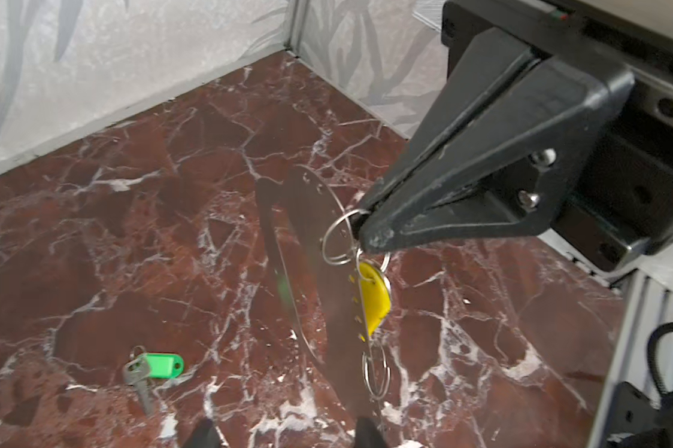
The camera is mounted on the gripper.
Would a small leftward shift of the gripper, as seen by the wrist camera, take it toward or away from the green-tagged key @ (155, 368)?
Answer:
Toward.
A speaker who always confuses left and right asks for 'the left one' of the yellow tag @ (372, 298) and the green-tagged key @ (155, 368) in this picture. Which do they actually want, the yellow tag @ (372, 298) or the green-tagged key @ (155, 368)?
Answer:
The yellow tag.
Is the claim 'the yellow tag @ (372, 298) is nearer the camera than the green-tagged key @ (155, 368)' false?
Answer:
No.
